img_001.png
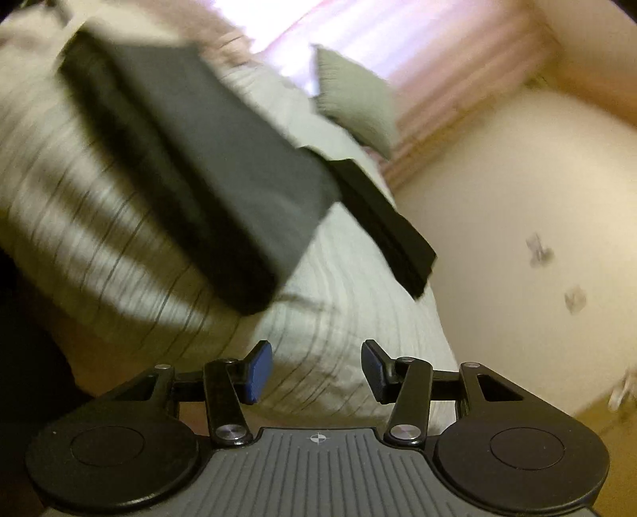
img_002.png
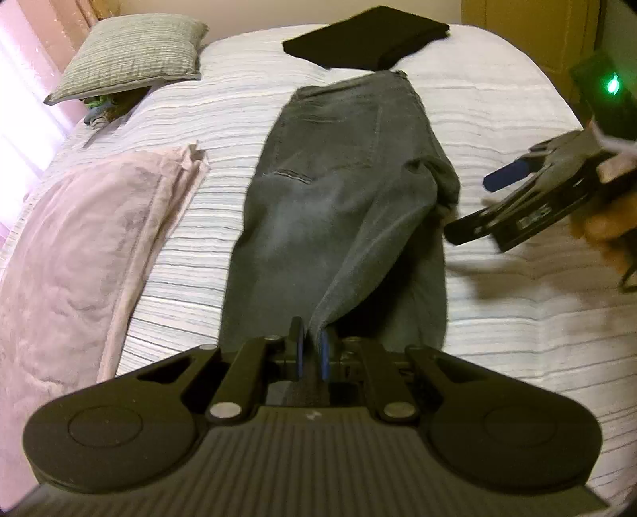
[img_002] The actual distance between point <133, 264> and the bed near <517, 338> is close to 17 in.
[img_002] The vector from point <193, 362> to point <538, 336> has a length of 11 in.
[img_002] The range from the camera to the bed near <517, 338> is 9 in.
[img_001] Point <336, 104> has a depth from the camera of 33 in.
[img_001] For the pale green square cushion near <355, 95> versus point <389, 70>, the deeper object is point <389, 70>.
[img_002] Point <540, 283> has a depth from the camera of 9 in.
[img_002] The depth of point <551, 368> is 8 in.
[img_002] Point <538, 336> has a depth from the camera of 8 in.
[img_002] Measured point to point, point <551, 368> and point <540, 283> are 3 in apart.
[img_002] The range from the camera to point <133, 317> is 12 in.
